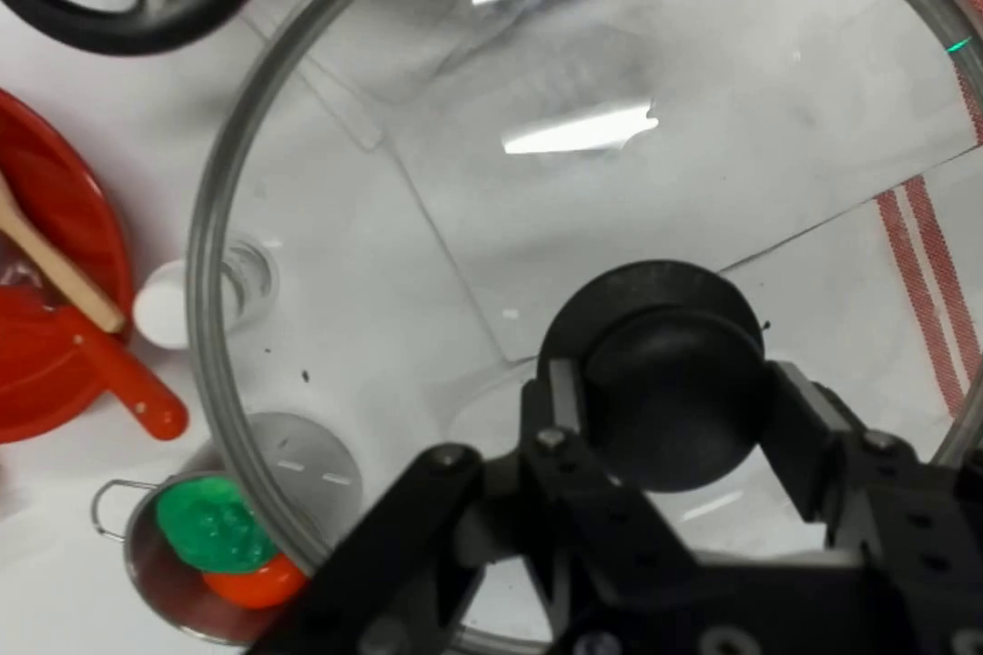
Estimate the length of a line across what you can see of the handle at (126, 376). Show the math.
True size ≈ 7.7 cm
Edges: (60, 307), (181, 434)
Size in pixels = √((181 - 60)² + (434 - 307)²) = 175 px
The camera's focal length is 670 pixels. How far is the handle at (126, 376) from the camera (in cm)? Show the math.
Depth = focal length × true size / size in pixels = 670 × 7.7 / 175 = 29.5 cm
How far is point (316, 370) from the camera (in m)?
0.353
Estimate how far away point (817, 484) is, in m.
0.137
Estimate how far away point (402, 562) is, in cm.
9.2
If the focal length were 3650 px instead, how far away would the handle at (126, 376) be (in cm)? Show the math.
Depth = focal length × true size / size in pixels = 3650 × 7.7 / 175 = 160.6 cm
